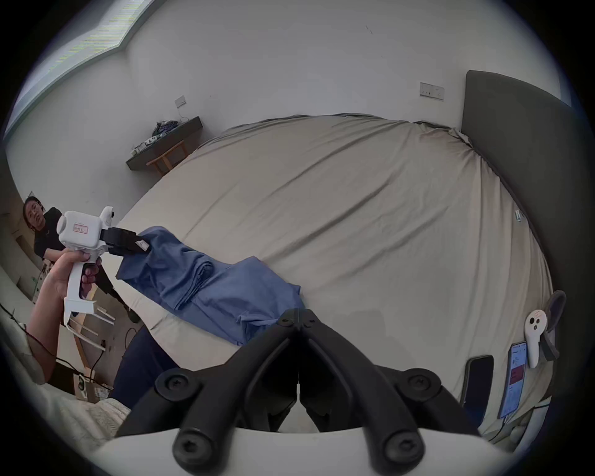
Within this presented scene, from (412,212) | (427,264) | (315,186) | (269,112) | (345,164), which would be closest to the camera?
(427,264)

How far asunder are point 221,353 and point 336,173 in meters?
0.564

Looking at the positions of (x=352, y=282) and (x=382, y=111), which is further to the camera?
(x=382, y=111)

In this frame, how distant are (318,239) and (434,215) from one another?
0.309 metres

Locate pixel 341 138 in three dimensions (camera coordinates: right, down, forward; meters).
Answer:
(0.206, -0.466, 0.722)

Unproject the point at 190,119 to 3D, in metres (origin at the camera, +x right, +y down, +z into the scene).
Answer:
(-1.055, -1.171, 1.270)

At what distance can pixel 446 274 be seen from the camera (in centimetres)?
26.4

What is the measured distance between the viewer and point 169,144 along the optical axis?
1.147m

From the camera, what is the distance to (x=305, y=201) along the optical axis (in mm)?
467

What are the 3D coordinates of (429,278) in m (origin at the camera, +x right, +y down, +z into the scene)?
(0.251, 0.076, 0.271)

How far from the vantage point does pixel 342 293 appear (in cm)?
29.5

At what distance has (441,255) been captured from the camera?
29.0 cm

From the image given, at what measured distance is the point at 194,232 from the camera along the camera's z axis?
0.478 metres

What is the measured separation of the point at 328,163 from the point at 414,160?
34.1 cm

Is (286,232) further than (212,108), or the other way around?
(212,108)

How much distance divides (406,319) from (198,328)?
1.276ft

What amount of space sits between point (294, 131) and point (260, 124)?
1.553 feet

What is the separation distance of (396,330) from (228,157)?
0.977 meters

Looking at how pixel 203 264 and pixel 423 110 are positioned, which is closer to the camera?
pixel 203 264

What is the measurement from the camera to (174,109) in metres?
1.270

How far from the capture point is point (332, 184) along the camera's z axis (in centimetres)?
49.4

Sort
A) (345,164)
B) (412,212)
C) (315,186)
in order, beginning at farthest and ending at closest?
(345,164), (315,186), (412,212)

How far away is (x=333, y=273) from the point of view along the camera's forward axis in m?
0.322
